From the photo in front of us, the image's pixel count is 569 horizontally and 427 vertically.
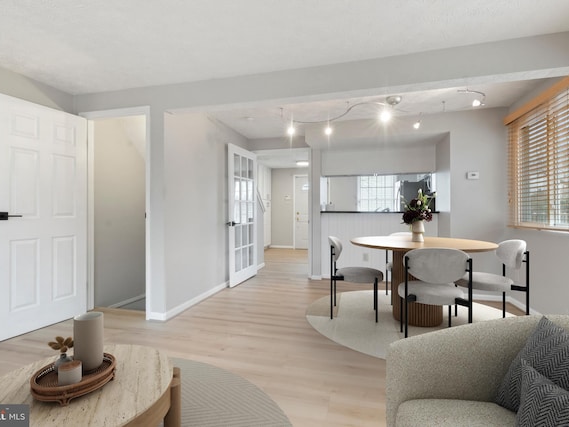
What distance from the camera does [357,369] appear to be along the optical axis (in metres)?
2.16

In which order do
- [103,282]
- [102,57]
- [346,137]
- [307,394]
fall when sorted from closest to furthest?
[307,394] → [102,57] → [103,282] → [346,137]

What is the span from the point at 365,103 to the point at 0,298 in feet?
13.1

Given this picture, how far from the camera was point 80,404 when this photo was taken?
1.08 meters

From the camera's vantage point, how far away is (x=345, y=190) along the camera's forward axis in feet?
19.0

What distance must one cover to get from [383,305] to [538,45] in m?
2.69

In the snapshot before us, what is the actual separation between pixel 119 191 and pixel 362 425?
12.1ft

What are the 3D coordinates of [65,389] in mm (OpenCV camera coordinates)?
(-764, 613, 1082)

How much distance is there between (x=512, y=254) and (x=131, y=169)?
437cm

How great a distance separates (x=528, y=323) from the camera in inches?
46.9

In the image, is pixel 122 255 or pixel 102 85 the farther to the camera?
pixel 122 255

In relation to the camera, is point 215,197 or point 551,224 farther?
point 215,197

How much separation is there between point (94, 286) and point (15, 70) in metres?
2.26

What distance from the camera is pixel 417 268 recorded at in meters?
2.45

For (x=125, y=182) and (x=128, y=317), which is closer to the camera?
(x=128, y=317)

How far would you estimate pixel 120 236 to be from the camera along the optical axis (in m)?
3.96

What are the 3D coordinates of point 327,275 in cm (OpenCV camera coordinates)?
(67, 97, 489)

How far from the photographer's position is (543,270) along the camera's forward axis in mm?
3142

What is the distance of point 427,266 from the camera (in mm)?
2419

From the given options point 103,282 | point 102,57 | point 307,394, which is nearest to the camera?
point 307,394

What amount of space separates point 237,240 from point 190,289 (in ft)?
4.21

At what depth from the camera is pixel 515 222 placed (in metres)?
3.70

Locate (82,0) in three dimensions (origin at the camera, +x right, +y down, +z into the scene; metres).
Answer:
(-1.18, -1.25, 1.82)
